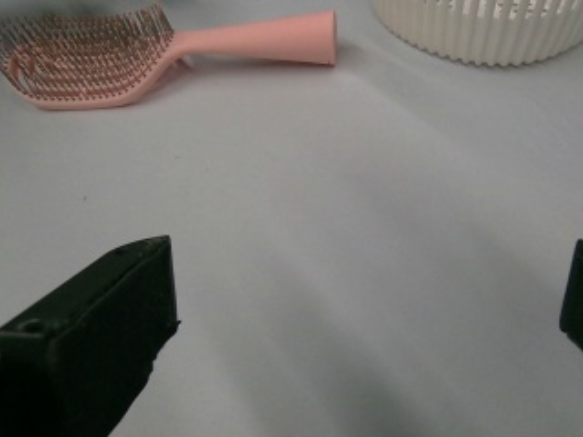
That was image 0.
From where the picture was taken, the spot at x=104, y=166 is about 235 mm away.
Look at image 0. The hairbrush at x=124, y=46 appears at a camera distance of 281 mm.
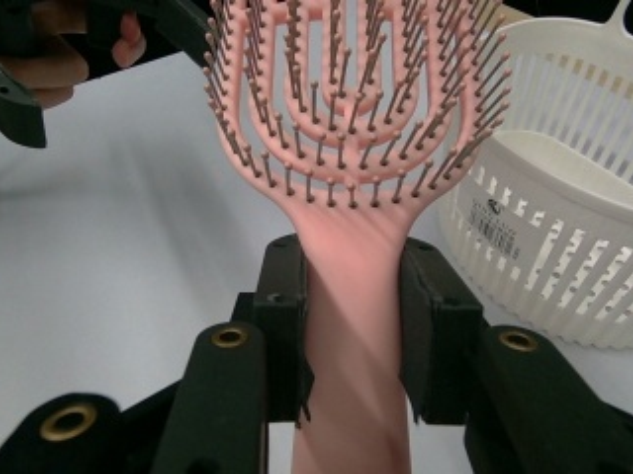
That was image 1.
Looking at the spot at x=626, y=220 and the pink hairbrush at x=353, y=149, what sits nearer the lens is the pink hairbrush at x=353, y=149.
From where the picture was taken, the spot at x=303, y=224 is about 81 mm away.
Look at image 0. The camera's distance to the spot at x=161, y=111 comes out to 254 mm.
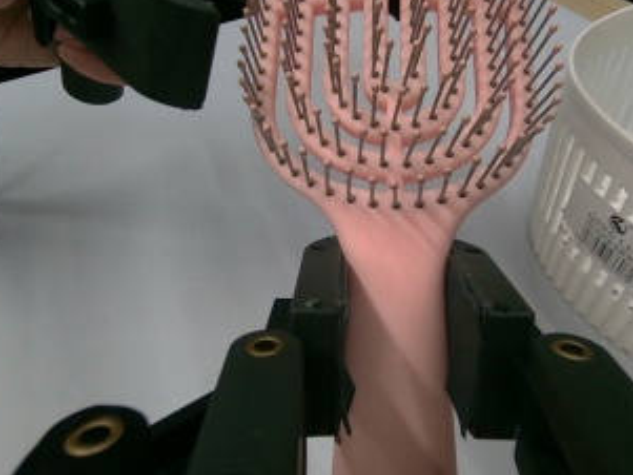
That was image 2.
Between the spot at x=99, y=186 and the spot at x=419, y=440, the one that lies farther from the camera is the spot at x=99, y=186.
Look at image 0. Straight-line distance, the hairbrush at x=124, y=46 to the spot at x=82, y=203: 125 mm.
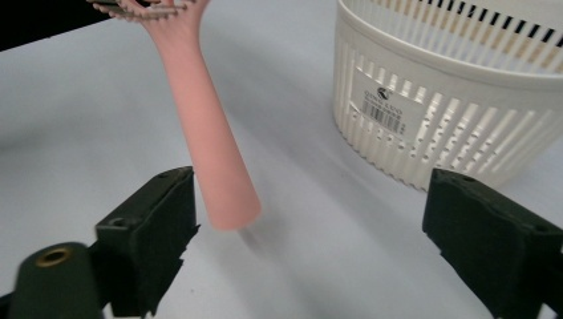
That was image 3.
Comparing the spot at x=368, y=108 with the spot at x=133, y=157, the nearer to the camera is the spot at x=368, y=108.
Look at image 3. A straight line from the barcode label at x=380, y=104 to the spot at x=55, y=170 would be 257 mm long.
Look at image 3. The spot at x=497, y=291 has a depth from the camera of 70 mm.
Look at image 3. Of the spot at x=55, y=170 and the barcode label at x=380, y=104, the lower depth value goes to the barcode label at x=380, y=104.
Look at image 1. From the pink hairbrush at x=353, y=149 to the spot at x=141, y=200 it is 286 mm.
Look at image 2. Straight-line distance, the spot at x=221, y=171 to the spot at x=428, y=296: 261 mm.
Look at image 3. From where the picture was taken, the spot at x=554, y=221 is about 183 mm away.
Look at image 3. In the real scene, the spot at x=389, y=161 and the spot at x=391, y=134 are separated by 26 mm, point to point.
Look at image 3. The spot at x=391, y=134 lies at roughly 179 mm from the camera.
